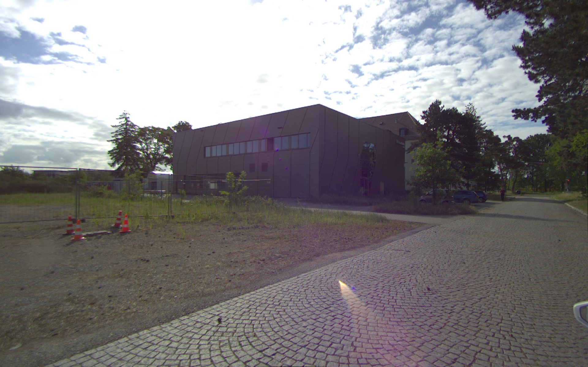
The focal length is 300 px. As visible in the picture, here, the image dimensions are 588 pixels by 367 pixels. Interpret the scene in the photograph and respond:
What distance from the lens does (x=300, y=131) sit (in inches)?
1344

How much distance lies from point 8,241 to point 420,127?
199 ft

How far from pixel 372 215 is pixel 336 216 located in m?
1.78

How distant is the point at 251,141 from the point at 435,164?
82.7ft

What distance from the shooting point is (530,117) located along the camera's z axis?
106ft

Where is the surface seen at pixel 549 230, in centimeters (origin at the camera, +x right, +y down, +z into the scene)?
(897, 151, 1066)

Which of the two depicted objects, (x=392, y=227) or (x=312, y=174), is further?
(x=312, y=174)

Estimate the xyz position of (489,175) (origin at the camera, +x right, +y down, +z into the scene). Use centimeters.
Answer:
(3059, -160, 4768)

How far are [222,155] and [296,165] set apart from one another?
1364 centimetres

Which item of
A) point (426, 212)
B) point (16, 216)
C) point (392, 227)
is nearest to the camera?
point (392, 227)

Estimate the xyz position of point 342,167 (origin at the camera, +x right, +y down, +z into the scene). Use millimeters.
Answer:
(5662, -2101, 36853)

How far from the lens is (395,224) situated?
12092 millimetres

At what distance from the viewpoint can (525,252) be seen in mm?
6839

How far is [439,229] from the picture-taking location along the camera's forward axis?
34.2 ft

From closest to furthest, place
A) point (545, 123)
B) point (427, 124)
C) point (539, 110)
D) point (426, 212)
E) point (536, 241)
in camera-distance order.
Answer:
point (536, 241) < point (426, 212) < point (539, 110) < point (545, 123) < point (427, 124)

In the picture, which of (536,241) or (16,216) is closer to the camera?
(536,241)

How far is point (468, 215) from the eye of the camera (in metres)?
16.2

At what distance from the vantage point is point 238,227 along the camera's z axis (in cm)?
1004

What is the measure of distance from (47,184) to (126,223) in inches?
2497

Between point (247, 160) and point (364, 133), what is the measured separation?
16.4 meters

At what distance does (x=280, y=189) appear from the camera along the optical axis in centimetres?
3575

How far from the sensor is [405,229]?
34.2ft

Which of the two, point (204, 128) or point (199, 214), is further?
point (204, 128)
